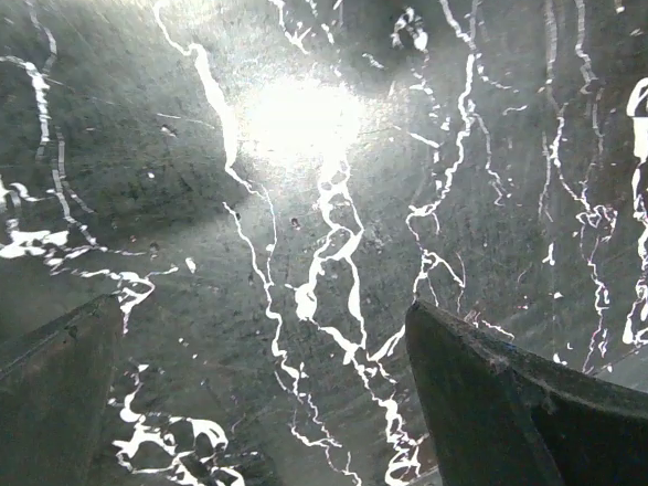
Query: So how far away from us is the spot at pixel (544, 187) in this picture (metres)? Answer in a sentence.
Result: Along the camera's viewing axis, the spot at pixel (544, 187) is 0.280 metres out.
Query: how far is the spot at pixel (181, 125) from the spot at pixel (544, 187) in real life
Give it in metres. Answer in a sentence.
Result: The 3D distance between the spot at pixel (544, 187) and the spot at pixel (181, 125) comes to 0.203 metres.
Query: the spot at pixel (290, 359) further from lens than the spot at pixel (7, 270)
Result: yes
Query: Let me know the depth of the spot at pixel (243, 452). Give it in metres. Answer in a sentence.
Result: The distance between the lens and the spot at pixel (243, 452) is 0.265 metres.
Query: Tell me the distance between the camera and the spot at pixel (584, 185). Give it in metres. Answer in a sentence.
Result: Seen from the camera, the spot at pixel (584, 185) lies at a depth of 0.292 metres.
